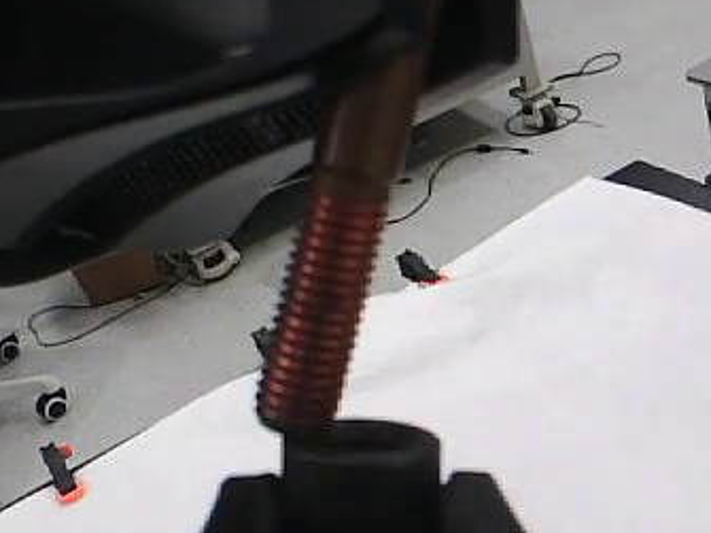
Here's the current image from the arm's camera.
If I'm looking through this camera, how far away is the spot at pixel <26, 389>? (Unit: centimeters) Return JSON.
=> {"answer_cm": 224.6}
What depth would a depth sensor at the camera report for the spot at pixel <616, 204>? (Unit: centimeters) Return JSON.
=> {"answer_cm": 77.3}
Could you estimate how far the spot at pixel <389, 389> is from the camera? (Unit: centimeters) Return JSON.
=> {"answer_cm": 67.0}
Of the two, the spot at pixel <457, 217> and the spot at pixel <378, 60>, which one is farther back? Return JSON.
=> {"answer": "spot at pixel <457, 217>"}
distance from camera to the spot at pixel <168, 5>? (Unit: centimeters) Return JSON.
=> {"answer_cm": 10.4}
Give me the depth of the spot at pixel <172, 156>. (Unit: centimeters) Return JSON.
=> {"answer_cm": 11.9}
